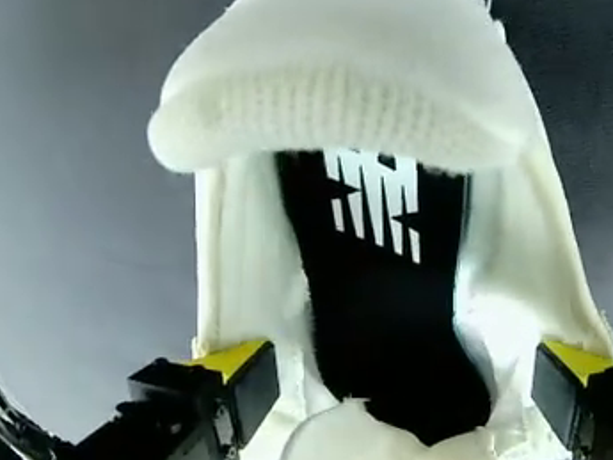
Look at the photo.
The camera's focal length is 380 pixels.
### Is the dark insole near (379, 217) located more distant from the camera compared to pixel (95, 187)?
Nope

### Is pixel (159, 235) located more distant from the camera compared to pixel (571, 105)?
Yep

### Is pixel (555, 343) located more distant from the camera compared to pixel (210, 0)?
Nope

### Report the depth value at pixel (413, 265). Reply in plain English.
Pixel (413, 265) has a depth from the camera of 12.8 cm.

